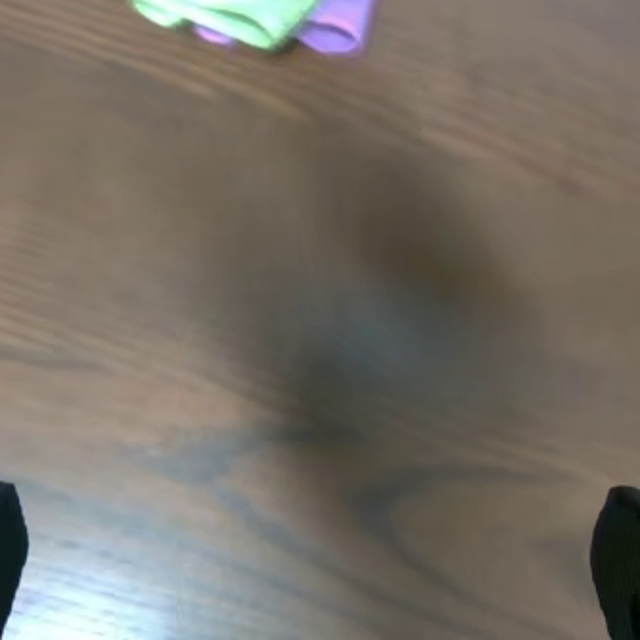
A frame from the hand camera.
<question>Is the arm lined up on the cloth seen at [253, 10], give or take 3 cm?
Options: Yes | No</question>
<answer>No</answer>
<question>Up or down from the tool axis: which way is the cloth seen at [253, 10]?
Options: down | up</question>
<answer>up</answer>
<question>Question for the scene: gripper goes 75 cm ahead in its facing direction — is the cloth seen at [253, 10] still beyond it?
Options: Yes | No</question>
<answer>No</answer>
